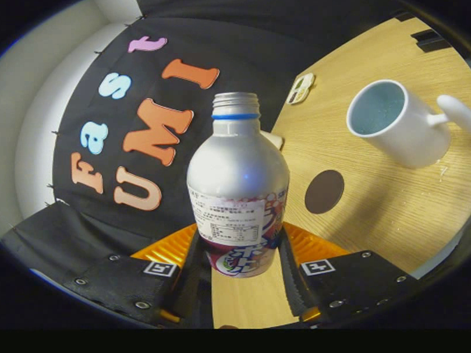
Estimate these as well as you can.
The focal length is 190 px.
Prompt: Not the length, the width: how wide is the silver bottle near (238, 179)? A rough figure will do.
Response: 6 cm

Prompt: Of the silver bottle near (238, 179) and the wooden desk near (381, 208), which has the smaller depth?
Response: the silver bottle

